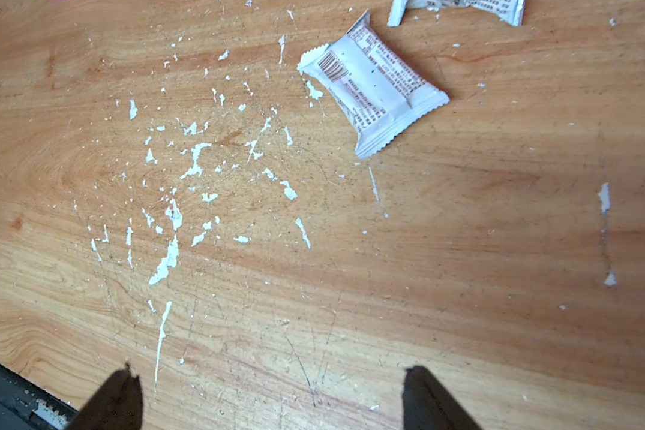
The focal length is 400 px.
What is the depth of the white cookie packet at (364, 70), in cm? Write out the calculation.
True size ≈ 6.8 cm
Edge pixels: (342, 37), (404, 129)
Size in pixels = √((404 - 342)² + (129 - 37)²) = 111 px
Depth = focal length · true size / size in pixels = 400 · 6.8 / 111 = 24.5 cm
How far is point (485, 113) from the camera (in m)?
0.212
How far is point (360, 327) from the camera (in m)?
0.217
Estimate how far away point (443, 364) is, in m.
0.194
